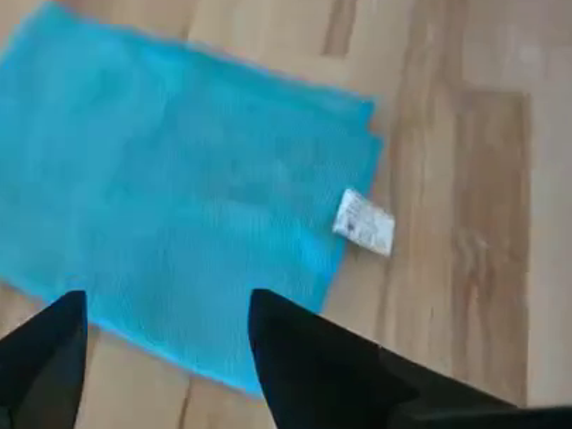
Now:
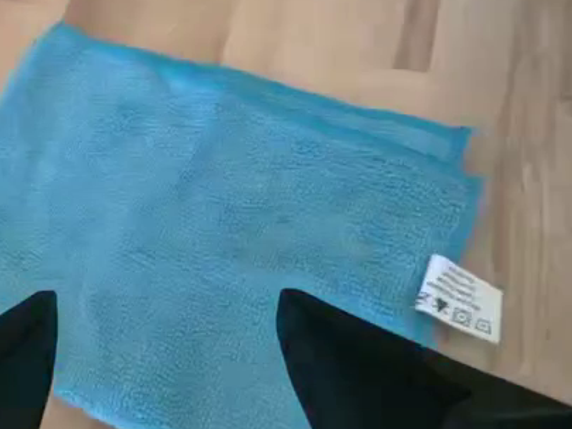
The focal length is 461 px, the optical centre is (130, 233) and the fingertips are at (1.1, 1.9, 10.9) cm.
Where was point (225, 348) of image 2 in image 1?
[190, 263]
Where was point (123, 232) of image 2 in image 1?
[107, 173]
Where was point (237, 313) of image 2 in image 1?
[200, 236]
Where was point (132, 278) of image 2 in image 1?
[114, 210]
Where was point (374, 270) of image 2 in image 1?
[304, 202]
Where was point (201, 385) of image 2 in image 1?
[170, 292]
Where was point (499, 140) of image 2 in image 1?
[395, 110]
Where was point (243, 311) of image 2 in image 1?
[204, 234]
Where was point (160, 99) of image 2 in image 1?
[137, 69]
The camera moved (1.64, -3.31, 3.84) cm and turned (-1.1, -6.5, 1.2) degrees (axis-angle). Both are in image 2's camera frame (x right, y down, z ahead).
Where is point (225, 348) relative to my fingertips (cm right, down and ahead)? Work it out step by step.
In image 1: (190, 263)
Lens distortion: small
Corrected for the turn = (190, 263) rotated by (1.1, 6.5, -1.2) degrees = (245, 253)
Disparity in y = 253 - 348 = -95 px
Pixels from centre = 253 - 233 = 20 px
Depth = (focal length * move down - pixels from centre * move ahead) / disparity = (461 * (-3.31) - 20 * 3.84) / (-95) = (-1525.91 - 76.8) / (-95) = -1602.71 / (-95) = 16.9 cm
Right of the camera = (x - centre x) * depth / focal length = (225 - 130) * 16.9 / 461 = 3.5 cm
Down from the camera = (y - centre y) * depth / focal length = (348 - 233) * 16.9 / 461 = 4.2 cm
Offset = (right, down, depth) - fingertips = (3.5, 4.2, 16.9) - (1.1, 1.9, 10.9) = (2.4, 2.3, 6.0) cm
Would the fingertips close on that exact spot? no
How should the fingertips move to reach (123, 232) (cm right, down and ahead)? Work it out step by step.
In image 1: (107, 173)
Lens distortion: small
Corrected for the turn = (107, 173) rotated by (1.1, 6.5, -1.2) degrees = (158, 164)
Disparity in y = 164 - 232 = -68 px
Pixels from centre = 164 - 233 = -69 px
Depth = (focal length * move down - pixels from centre * move ahead) / disparity = (461 * (-3.31) - (-69) * 3.84) / (-68) = (-1525.91 - (-264.96)) / (-68) = -1260.95 / (-68) = 18.5 cm
Right of the camera = (x - centre x) * depth / focal length = (123 - 130) * 18.5 / 461 = -0.3 cm
Down from the camera = (y - centre y) * depth / focal length = (232 - 233) * 18.5 / 461 = 0.0 cm
Offset = (right, down, depth) - fingertips = (-0.3, 0.0, 18.5) - (1.1, 1.9, 10.9) = (-1.4, -1.9, 7.6) cm
Would the fingertips close on that exact spot? no
